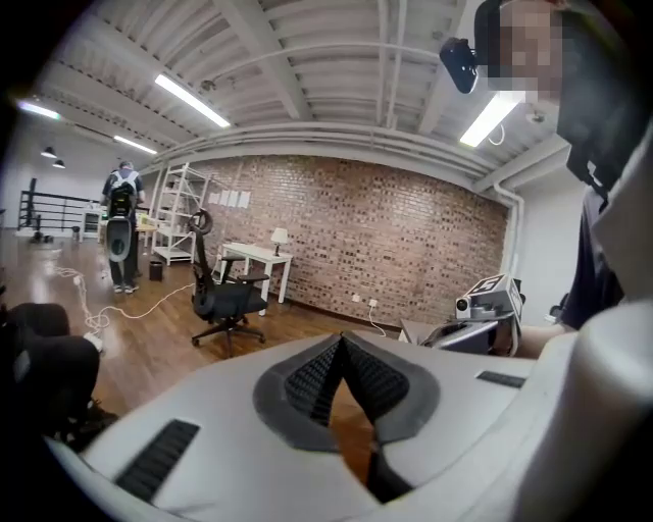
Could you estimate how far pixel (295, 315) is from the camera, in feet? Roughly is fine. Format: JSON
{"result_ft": 6}
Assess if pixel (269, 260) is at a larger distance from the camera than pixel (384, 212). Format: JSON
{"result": false}
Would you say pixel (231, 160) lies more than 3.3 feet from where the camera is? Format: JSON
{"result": true}
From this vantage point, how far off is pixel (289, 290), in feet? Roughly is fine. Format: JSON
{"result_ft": 7}
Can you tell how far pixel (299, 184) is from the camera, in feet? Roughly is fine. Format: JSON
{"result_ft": 7}
